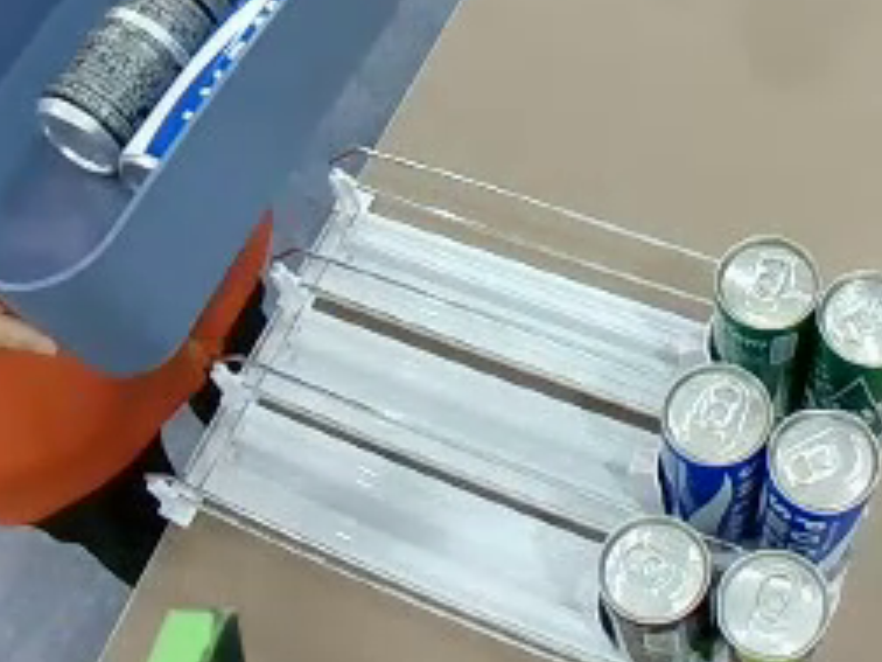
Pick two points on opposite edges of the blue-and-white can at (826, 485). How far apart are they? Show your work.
True span ≈ 4.8 cm
Endpoints: (769, 467), (869, 500)
Span in pixels = √((869 - 769)² + (500 - 467)²) = 105 px
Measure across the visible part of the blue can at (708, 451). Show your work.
True span ≈ 4.6 cm
Endpoints: (662, 445), (763, 458)
Span in pixels = √((763 - 662)² + (458 - 445)²) = 102 px
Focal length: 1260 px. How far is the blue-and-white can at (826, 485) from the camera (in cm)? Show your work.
Depth = focal length · true span / span in pixels = 1260 · 4.8 / 105 = 57.6 cm
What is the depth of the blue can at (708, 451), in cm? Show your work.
Depth = focal length · true span / span in pixels = 1260 · 4.6 / 102 = 56.8 cm
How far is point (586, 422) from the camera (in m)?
0.719
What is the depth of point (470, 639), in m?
0.662
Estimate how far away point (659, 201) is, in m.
0.803
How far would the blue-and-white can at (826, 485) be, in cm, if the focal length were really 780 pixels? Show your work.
Depth = focal length · true span / span in pixels = 780 · 4.8 / 105 = 35.7 cm
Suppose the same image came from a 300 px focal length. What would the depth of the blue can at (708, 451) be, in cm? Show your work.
Depth = focal length · true span / span in pixels = 300 · 4.6 / 102 = 13.5 cm
